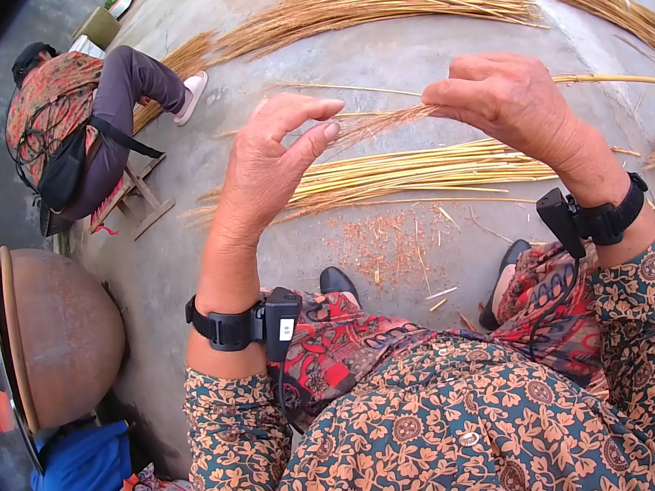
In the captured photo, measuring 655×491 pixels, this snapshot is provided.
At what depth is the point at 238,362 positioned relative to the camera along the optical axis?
0.241 m

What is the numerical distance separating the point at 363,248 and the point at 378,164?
0.711ft

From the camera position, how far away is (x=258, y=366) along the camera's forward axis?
266 millimetres

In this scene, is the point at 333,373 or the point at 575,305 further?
the point at 333,373

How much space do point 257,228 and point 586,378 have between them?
1.359 feet

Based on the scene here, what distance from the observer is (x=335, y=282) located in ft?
2.288

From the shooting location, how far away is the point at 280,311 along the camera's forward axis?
24.6 cm

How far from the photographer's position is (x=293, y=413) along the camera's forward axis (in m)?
0.325

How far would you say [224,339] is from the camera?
228mm

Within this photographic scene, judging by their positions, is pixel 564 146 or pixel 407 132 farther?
pixel 407 132

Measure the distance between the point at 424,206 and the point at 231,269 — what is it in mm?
567

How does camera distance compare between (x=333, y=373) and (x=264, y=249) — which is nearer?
(x=333, y=373)

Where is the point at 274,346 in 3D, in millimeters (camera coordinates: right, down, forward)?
(-52, 94, 256)

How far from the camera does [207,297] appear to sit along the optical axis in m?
0.222

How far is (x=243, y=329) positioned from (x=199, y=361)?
60 millimetres

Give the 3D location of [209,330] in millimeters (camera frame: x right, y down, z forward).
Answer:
(-106, 72, 227)

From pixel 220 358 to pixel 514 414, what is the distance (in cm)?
25.3

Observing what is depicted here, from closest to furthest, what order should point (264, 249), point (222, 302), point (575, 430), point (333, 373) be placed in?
1. point (575, 430)
2. point (222, 302)
3. point (333, 373)
4. point (264, 249)

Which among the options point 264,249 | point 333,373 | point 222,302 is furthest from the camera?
point 264,249

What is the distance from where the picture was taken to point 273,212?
218 millimetres

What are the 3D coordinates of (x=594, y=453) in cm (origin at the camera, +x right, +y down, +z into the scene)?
(16.2, 13.1, 7.9)

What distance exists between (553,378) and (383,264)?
528 millimetres

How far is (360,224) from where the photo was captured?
716mm
